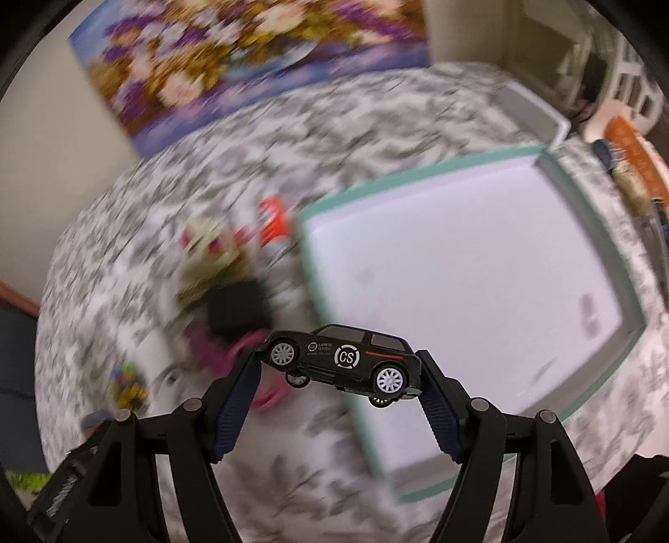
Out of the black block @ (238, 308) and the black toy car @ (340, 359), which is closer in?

the black toy car

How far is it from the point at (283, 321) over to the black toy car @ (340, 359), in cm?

11.5 centimeters

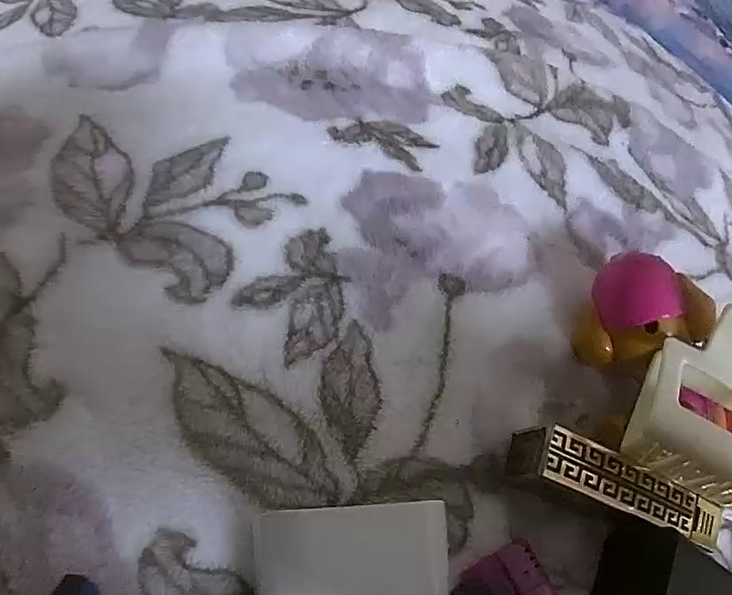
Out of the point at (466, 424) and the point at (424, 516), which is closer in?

the point at (424, 516)

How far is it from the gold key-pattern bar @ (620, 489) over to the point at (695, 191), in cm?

18.3 centimeters

